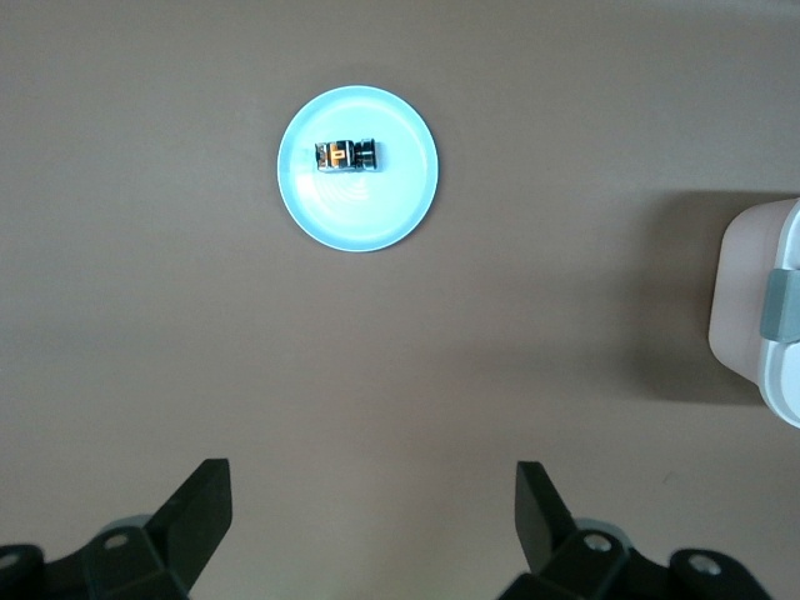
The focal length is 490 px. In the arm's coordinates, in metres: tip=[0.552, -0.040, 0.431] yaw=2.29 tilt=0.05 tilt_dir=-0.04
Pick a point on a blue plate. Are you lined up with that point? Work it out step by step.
Blue plate: at (356, 211)
Where the gripper would land: (409, 310)
Gap right in the image ≈ -0.060 m
Gap up in the image ≈ 0.120 m
Image right, in the arm's axes = (cos(yaw), sin(yaw)) = (cos(2.29), sin(2.29)) = (-0.659, 0.752)
Image up, in the arm's axes = (-sin(yaw), cos(yaw)) = (-0.752, -0.659)
Move = gap right × image right + gap up × image up = -0.060 × (-0.659, 0.752) + 0.120 × (-0.752, -0.659) = (-0.051, -0.124) m
Target = tip + move = (0.552, -0.040) + (-0.051, -0.124) = (0.501, -0.164) m
Distance to move = √((-0.051)² + (-0.124)²) = 0.134 m
Lined up (within 0.02 m)? 0.134 ≥ 0.02, so no
